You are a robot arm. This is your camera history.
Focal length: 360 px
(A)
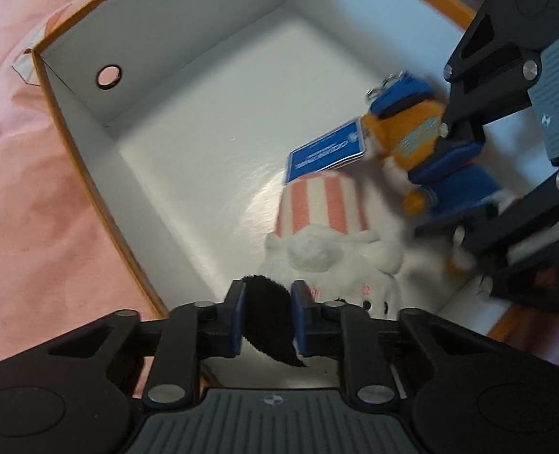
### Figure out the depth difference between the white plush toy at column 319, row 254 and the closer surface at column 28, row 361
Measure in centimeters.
9.5 centimetres.

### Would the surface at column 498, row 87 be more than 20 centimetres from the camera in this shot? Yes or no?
No.

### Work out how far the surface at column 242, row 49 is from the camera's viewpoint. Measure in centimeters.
29.1 centimetres.

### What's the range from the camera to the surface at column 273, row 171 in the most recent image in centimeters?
26.2 centimetres.

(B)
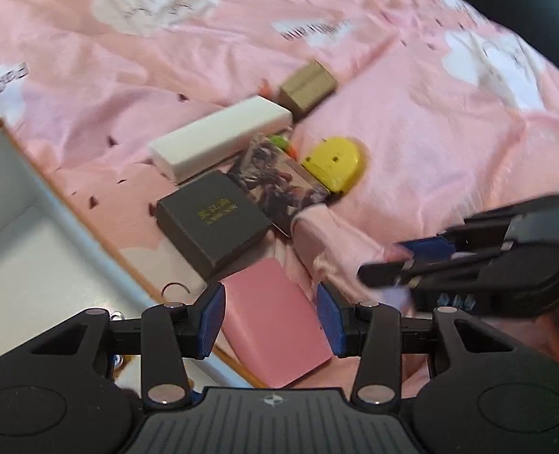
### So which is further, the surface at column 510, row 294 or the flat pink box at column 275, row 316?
The flat pink box at column 275, row 316.

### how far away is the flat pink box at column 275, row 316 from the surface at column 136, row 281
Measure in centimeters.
12.9 centimetres.

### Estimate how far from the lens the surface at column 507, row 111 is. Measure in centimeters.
33.2 centimetres.

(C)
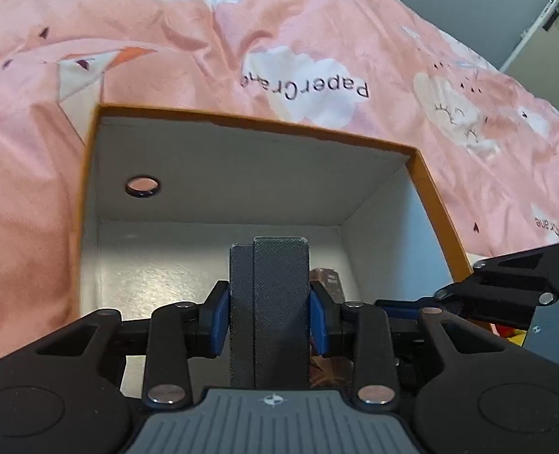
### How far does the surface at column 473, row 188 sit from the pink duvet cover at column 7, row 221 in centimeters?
52.7 centimetres.

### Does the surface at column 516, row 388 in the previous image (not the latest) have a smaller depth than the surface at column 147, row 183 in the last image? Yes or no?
Yes.

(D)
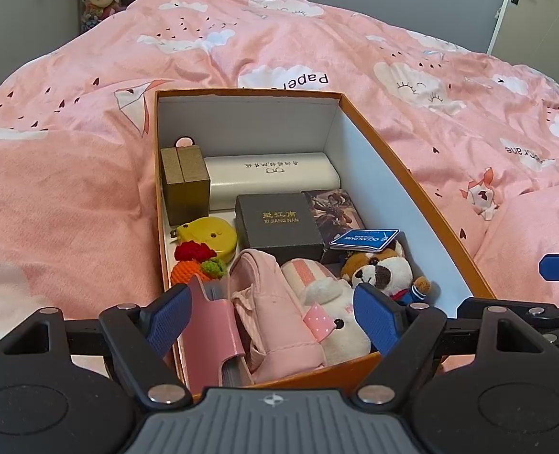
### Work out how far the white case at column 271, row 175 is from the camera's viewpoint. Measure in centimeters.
39.8 centimetres.

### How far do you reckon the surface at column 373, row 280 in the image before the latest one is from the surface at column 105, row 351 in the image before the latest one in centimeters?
24.3 centimetres.

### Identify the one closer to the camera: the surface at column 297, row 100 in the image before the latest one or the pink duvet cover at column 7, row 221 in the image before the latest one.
The pink duvet cover at column 7, row 221 in the image before the latest one.

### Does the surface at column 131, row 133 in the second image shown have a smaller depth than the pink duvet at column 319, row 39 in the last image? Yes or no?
Yes.

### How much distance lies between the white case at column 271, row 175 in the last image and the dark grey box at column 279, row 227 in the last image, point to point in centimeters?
8.6 centimetres.

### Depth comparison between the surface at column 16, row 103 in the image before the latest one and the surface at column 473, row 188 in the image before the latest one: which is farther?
The surface at column 473, row 188 in the image before the latest one.

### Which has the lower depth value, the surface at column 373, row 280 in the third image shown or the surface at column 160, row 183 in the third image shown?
The surface at column 160, row 183 in the third image shown.

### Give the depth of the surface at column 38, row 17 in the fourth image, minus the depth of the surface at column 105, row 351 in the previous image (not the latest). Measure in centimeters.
118.8 centimetres.

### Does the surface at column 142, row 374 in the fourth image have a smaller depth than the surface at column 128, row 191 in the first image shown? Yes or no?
Yes.

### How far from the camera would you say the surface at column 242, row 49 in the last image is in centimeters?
61.6 centimetres.

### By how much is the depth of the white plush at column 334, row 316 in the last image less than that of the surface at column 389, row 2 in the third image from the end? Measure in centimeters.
39.5 centimetres.

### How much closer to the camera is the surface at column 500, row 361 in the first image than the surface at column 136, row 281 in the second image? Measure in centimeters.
12.8 centimetres.

